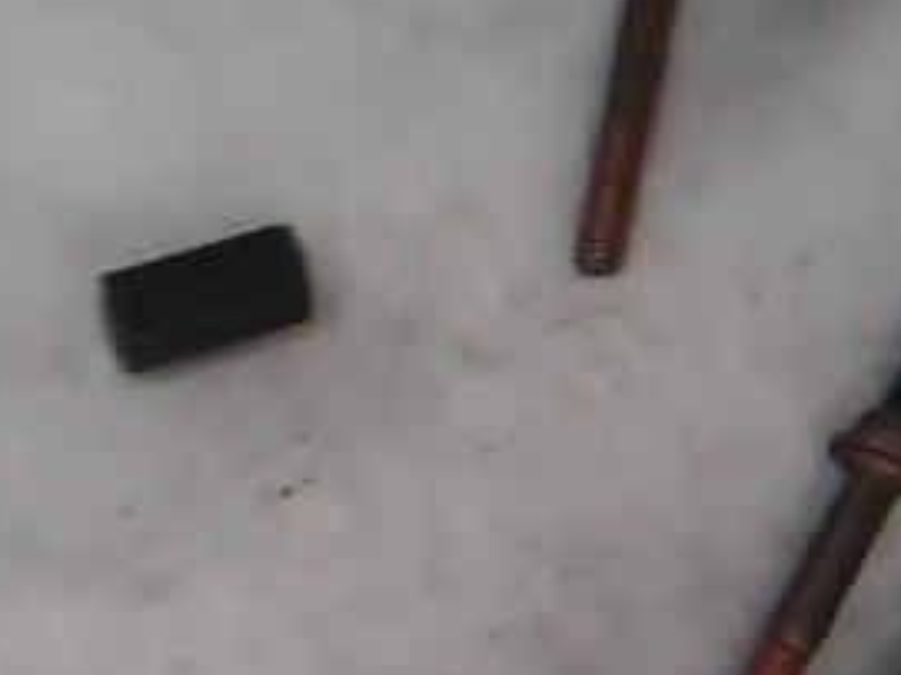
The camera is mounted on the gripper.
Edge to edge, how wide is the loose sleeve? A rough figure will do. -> About 2 centimetres.
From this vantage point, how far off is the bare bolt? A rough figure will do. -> About 30 centimetres.
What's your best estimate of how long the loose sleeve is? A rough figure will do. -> About 4 centimetres.
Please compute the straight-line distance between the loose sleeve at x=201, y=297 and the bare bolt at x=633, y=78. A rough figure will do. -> About 9 centimetres.
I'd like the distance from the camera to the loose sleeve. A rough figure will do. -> About 27 centimetres.
